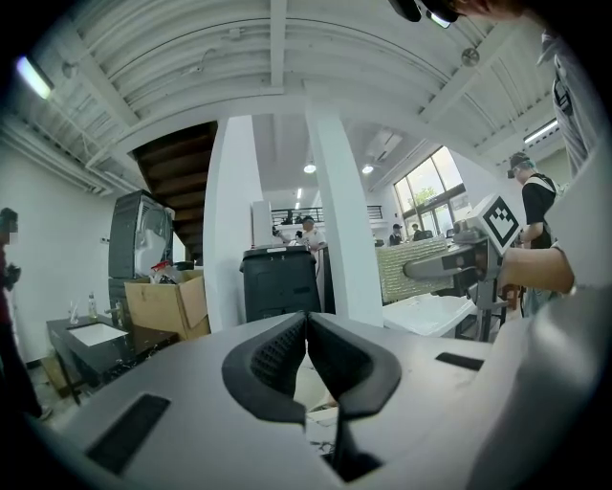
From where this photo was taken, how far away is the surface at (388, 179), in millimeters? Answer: Its depth is about 5312 mm.
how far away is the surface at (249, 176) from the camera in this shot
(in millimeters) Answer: Approximately 2246 mm.
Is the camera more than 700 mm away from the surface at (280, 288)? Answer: Yep
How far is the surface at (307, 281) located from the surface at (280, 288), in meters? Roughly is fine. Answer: The distance is about 0.20 m.
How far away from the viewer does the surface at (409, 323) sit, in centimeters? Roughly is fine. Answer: The surface at (409, 323) sits about 64 cm away.
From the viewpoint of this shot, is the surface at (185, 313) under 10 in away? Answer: Nope
